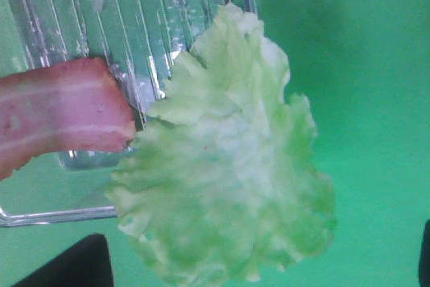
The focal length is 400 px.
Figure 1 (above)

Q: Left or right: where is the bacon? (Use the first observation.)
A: left
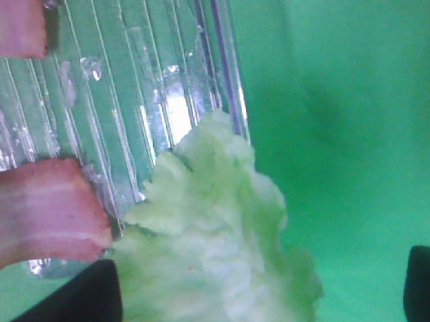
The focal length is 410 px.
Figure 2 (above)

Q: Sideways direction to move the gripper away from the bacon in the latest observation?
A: right
